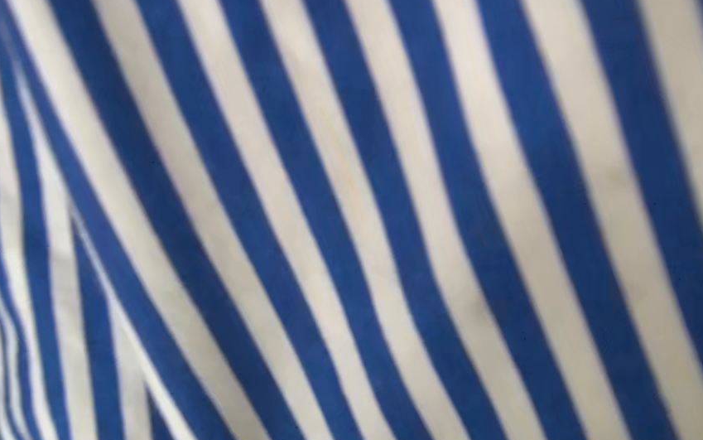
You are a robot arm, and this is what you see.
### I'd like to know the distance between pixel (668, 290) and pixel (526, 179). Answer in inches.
0.8 inches

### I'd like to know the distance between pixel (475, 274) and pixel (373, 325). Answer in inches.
0.6 inches

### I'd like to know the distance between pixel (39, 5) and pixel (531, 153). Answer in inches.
2.5 inches

